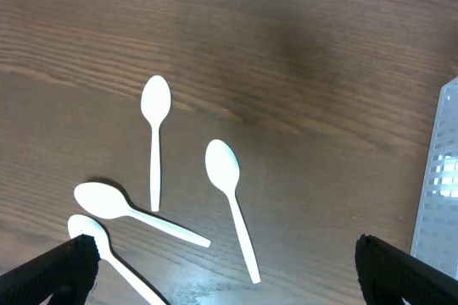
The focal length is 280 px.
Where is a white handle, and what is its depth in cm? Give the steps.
Position in the image: (242, 234)
Opposite edges: (231, 195), (257, 282)
Size in the image = sqrt((257 - 231)^2 + (282 - 195)^2) = 91 px
True size ≈ 10.1 cm
Distance = focal length * true size / size in the image = 280 * 10.1 / 91 = 31.1 cm
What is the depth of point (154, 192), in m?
0.329
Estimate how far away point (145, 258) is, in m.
0.319
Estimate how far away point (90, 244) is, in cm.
9.2
